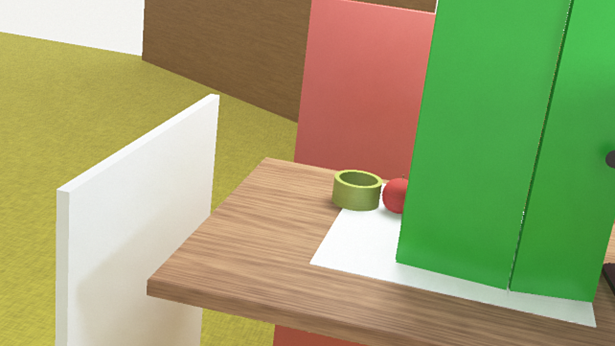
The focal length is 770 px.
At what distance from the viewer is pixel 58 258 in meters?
1.139

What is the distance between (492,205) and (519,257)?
0.091 meters

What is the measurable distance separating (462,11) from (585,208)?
1.152 ft

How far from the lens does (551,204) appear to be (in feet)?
3.777

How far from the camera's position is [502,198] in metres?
1.170

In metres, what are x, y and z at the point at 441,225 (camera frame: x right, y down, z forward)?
(0.213, 0.084, 1.216)

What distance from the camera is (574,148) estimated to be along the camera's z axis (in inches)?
44.03

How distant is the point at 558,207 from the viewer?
1152mm

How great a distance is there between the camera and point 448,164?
3.878ft

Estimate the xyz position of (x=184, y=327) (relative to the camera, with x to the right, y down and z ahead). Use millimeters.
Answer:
(-277, 347, 1742)

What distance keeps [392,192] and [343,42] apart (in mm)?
595

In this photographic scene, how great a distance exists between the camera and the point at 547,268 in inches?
46.74

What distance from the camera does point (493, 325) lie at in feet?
3.640

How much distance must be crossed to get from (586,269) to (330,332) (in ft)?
1.377

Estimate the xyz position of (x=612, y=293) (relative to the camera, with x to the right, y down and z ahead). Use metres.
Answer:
(0.498, 0.197, 1.246)

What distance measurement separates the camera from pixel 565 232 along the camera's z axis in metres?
1.164
